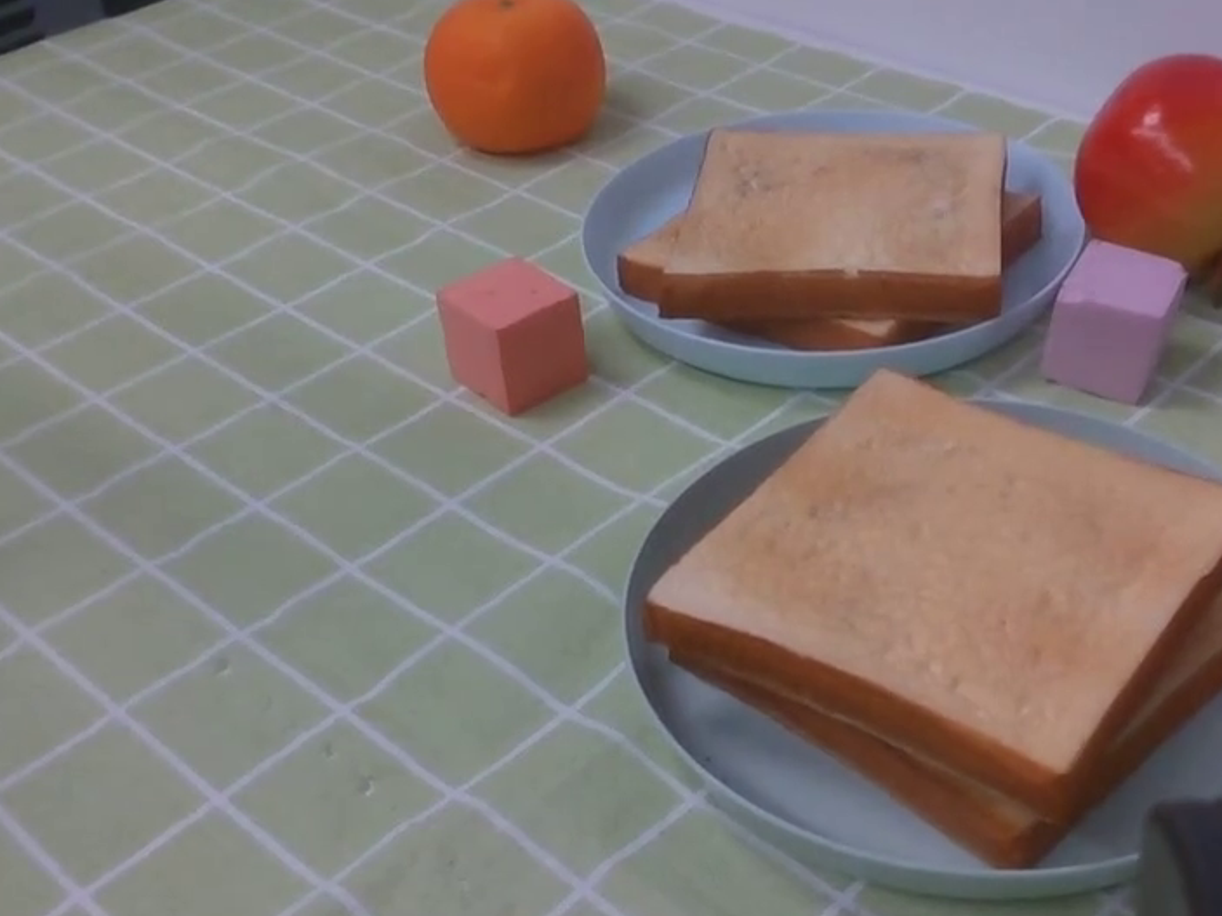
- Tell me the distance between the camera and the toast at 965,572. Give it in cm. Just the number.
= 39.1
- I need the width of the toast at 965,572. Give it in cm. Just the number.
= 11.4
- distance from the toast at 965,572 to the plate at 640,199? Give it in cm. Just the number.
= 29.4
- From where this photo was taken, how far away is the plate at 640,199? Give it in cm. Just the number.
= 63.1
